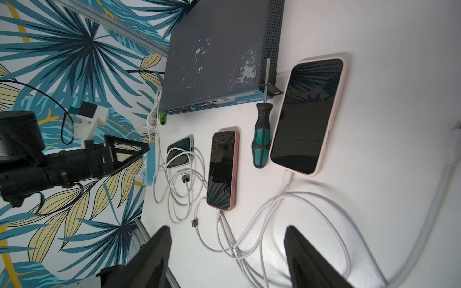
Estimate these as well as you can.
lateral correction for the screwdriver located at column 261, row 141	right
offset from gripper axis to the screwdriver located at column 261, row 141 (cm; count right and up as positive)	(5.3, -2.6)
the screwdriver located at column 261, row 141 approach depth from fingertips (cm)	16.6
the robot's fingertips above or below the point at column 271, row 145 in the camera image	below
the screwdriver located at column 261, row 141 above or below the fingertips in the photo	above
